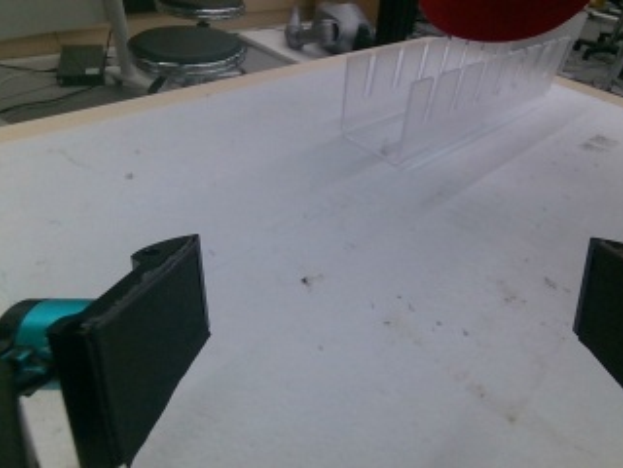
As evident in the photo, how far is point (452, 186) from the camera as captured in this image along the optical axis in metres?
0.32

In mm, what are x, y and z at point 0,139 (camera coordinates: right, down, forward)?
(-256, -79, 373)

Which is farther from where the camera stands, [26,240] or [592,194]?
[592,194]

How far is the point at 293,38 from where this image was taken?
2.45 meters

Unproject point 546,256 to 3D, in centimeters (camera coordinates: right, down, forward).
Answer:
(15.2, 1.5, 26.1)

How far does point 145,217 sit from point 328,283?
125mm

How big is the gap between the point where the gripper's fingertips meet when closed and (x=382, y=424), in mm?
96

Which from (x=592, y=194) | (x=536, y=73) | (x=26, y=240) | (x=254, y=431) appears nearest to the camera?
(x=254, y=431)

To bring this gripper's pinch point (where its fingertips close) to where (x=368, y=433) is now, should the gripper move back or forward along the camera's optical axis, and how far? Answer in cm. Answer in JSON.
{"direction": "forward", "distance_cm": 6.0}

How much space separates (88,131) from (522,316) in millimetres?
343

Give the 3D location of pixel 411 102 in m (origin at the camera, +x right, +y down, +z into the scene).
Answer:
(0.075, -0.097, 0.308)

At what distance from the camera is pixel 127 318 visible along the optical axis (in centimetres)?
6.6

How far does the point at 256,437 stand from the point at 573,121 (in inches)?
17.74

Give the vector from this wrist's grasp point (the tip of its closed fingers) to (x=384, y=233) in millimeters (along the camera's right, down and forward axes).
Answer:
(28, -8, 159)

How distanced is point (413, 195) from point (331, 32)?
2255 mm

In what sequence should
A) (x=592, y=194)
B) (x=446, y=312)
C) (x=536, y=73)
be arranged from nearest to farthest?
1. (x=446, y=312)
2. (x=592, y=194)
3. (x=536, y=73)

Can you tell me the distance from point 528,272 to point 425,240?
6.6cm

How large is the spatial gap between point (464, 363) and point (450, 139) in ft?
0.78

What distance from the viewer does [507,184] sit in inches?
12.82

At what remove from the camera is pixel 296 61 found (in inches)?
90.85

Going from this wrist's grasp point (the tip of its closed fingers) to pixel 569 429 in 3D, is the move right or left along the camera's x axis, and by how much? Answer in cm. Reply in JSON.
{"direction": "right", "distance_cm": 9.3}

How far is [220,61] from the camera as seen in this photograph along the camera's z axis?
1193 mm

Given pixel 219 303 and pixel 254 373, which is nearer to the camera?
pixel 254 373

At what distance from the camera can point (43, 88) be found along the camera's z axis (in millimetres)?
1964

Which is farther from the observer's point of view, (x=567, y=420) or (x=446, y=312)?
(x=446, y=312)

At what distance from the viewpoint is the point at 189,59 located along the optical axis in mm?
1154

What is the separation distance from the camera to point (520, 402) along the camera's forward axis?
183 millimetres
